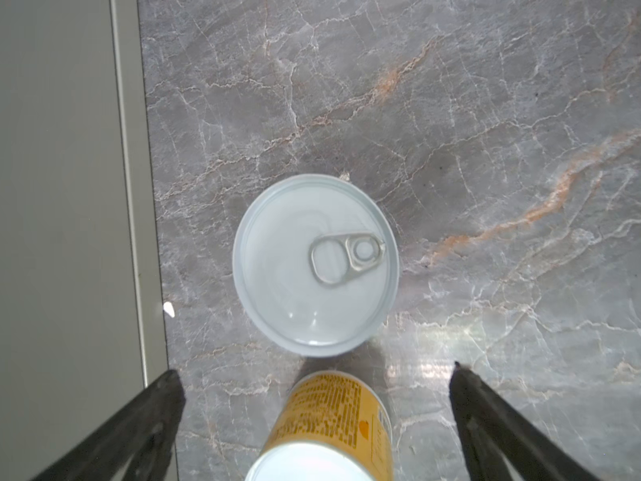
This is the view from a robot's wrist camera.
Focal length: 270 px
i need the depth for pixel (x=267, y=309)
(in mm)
130 mm
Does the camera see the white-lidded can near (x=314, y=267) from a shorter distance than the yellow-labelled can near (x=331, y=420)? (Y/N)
Y
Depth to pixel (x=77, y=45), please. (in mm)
157 mm
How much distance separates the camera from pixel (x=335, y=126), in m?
0.17 m
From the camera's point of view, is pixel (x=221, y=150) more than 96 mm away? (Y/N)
Y
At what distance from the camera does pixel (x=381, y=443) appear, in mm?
150 mm
